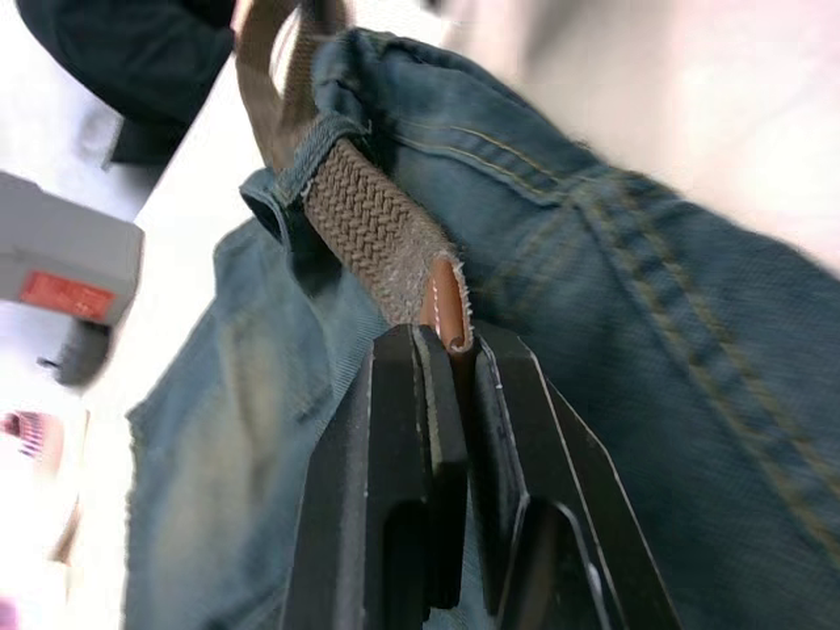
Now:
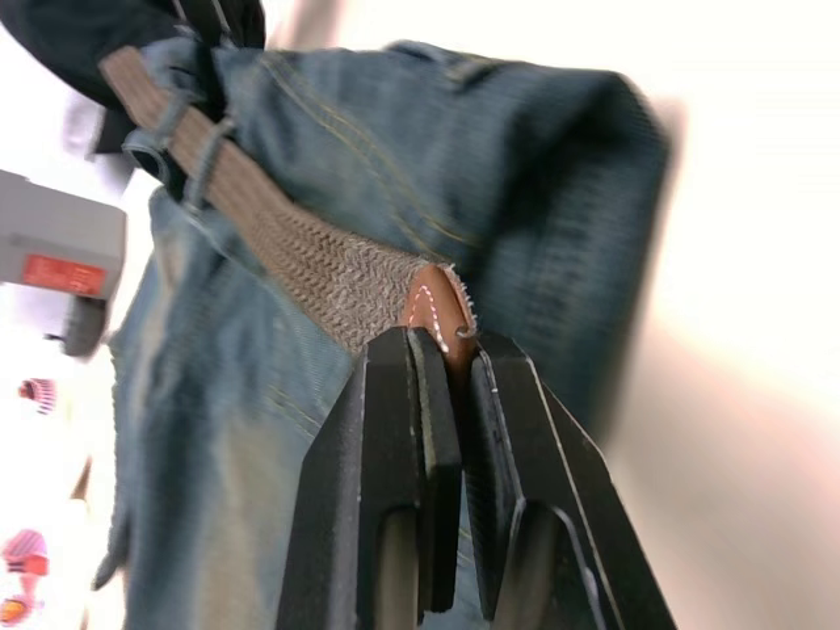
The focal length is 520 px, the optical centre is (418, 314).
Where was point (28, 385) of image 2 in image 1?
[14, 419]
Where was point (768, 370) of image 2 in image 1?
out of view
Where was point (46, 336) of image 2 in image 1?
[39, 361]
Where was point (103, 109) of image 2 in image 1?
[121, 118]
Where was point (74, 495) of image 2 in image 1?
[54, 556]
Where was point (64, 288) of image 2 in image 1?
[67, 310]
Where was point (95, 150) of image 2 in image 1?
[110, 159]
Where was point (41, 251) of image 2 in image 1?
[45, 269]
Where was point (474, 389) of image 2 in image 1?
on the gripper
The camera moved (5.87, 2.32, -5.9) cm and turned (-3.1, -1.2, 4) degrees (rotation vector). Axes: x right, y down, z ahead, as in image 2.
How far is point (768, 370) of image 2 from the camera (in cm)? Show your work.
Same point in image 1: out of view, so can't triangulate
Depth ≈ 9.8 cm
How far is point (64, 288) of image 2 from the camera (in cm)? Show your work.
Same point in image 1: (67, 310)
Lens distortion: small
With the camera's turn undone = (67, 310) rotated by (3.1, 1.2, -4) degrees = (82, 306)
Disparity in x = 82 - 64 = 18 px
Pixels from centre = 82 - 418 = -336 px
Depth = (focal length × move right - pixels from centre × move ahead) / disparity = (520 × 5.87 - (-336) × (-5.9)) / 18 = (3052.4 - 1982.4) / 18 = 1070 / 18 = 59.4 cm
